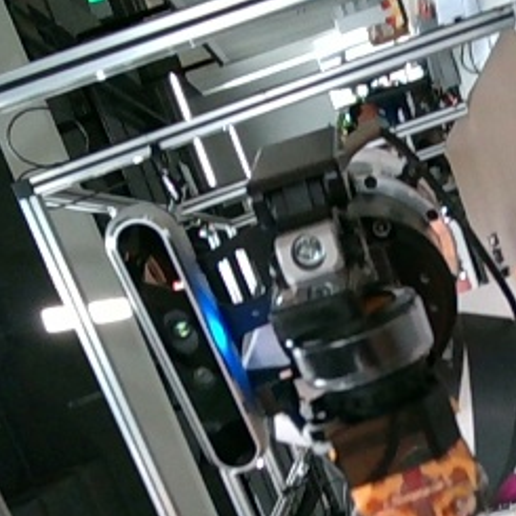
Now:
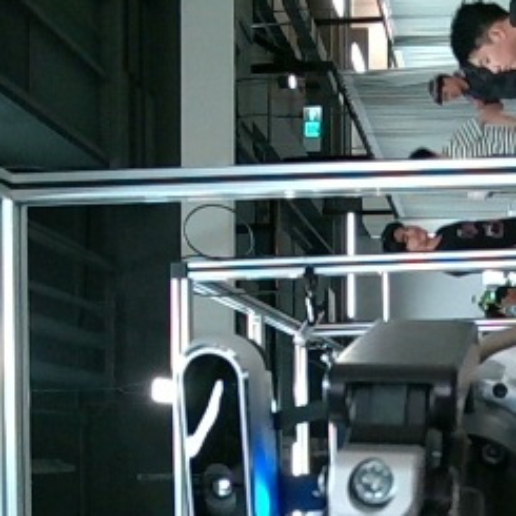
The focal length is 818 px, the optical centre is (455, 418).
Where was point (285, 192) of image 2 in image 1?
[96, 74]
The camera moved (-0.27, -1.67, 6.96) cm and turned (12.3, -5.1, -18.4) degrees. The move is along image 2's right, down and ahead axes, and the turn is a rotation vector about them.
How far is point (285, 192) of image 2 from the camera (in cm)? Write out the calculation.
In image 1: (96, 74)
Lens distortion: small
Corrected for the turn = (96, 74) rotated by (-12.3, 5.1, 18.4) degrees = (288, 197)
Shift in y = 197 - 192 = 5 px, too small to triangulate
Depth ~ 119.6 cm
